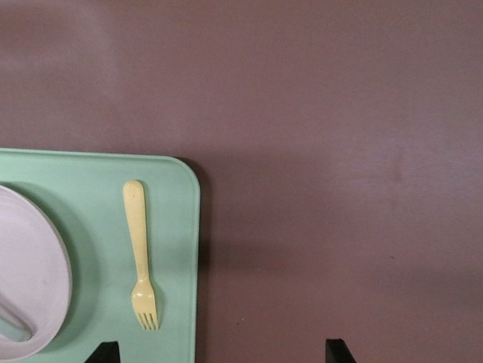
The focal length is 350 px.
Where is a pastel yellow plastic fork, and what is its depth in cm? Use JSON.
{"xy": [134, 202], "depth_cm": 35.0}
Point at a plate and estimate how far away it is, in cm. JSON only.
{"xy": [8, 241], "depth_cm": 38.2}
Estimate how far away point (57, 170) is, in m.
0.364
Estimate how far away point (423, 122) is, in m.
0.298
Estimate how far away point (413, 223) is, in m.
0.311
